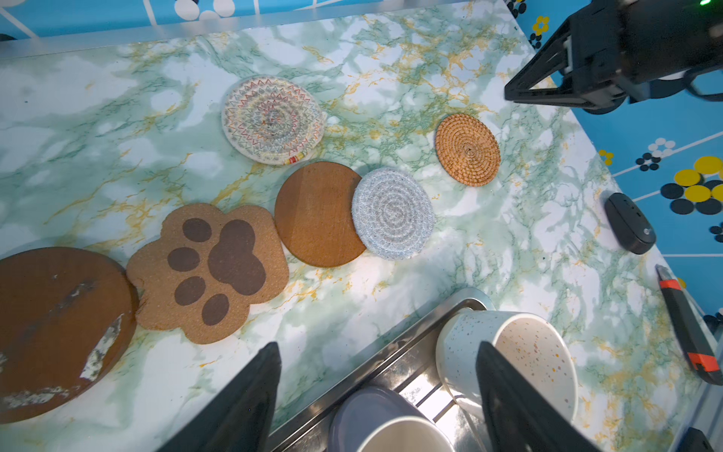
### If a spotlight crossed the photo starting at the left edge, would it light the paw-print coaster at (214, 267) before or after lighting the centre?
before

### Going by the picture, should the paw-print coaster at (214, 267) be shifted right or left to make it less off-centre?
right

